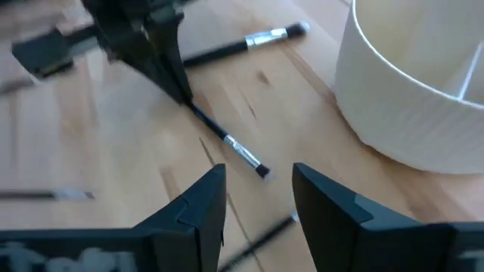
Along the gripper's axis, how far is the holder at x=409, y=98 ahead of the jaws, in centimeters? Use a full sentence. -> Projected onto the approach axis, the distance from the fingertips to the holder at x=409, y=98 comes to 3.1 cm.
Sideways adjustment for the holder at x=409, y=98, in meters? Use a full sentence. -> The left/right gap between the gripper fingers and the holder at x=409, y=98 measures 0.078 m to the right.
